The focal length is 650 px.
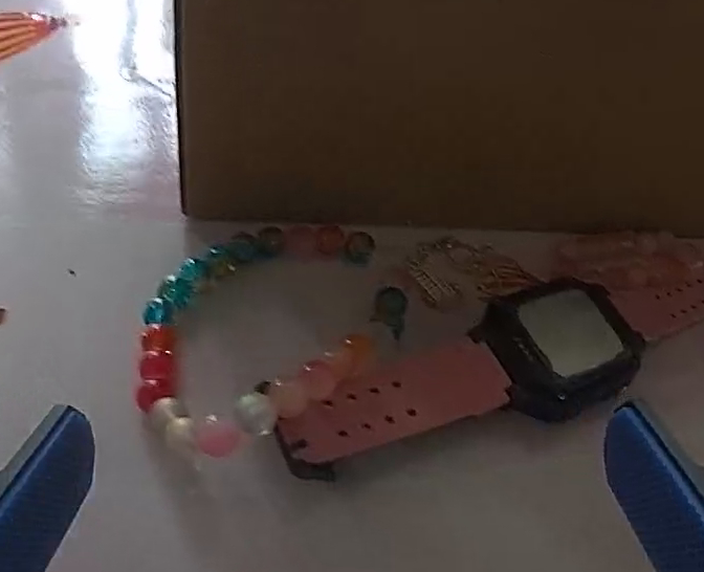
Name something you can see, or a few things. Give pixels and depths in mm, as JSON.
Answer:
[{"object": "pink-strapped watch", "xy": [557, 349], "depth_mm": 181}, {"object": "pink table", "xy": [13, 197], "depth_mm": 204}, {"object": "open cardboard box", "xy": [515, 92], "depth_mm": 182}]

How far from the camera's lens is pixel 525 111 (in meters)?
0.188

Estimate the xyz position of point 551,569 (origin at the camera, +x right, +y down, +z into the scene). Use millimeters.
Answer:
(50, 72, 146)

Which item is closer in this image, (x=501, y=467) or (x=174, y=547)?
(x=174, y=547)

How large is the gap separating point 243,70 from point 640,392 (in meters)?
0.154

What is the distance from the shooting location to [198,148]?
191 millimetres

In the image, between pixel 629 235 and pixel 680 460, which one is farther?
pixel 629 235

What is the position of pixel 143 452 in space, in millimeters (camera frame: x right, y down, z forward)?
(-53, 43, 154)

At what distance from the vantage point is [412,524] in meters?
0.151

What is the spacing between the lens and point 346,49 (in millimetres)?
168

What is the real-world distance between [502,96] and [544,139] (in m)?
0.024

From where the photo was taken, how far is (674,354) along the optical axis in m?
0.198

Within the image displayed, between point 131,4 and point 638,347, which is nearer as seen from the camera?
point 638,347

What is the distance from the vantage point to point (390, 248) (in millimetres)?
214

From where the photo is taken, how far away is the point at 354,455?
160 millimetres

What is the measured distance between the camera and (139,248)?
0.198m

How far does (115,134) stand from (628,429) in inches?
8.30
